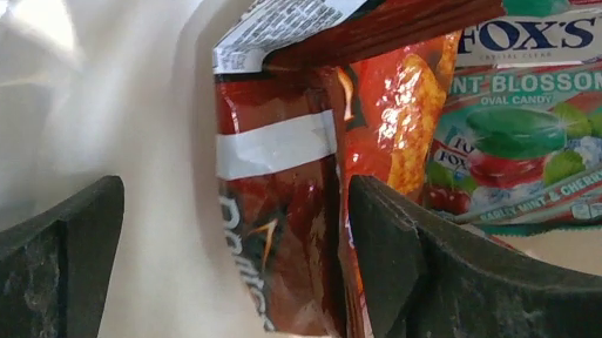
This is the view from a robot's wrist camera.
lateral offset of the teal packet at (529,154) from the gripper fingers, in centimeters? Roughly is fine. 16 right
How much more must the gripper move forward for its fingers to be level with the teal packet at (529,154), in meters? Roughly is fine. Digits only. 0.07
